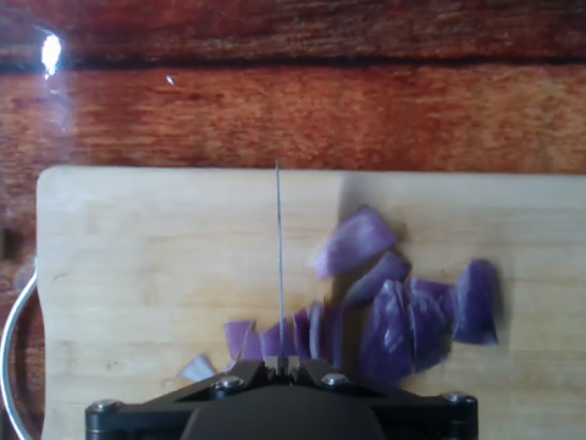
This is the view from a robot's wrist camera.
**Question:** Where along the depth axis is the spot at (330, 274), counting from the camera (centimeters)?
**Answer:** Looks like 30.8 centimeters.

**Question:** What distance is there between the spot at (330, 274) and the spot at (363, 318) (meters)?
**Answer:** Roughly 0.030 meters in a straight line.

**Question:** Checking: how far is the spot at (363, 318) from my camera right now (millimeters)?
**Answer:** It's roughly 307 millimeters from the lens.

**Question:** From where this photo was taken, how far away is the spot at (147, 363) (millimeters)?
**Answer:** It's 314 millimeters away.

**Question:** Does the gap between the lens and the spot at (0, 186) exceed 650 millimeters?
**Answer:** nope

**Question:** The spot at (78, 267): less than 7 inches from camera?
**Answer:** nope

